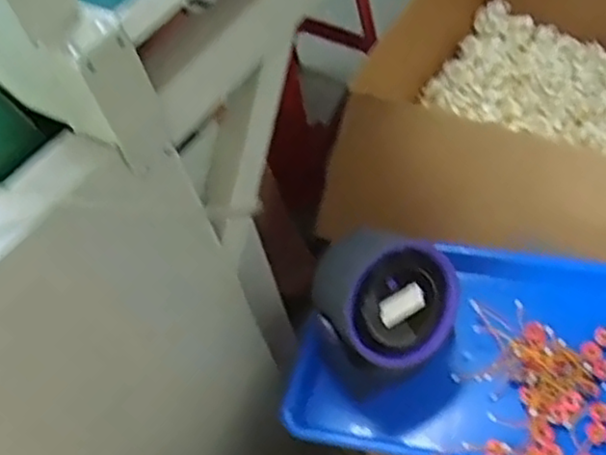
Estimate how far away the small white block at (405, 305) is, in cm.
61.7
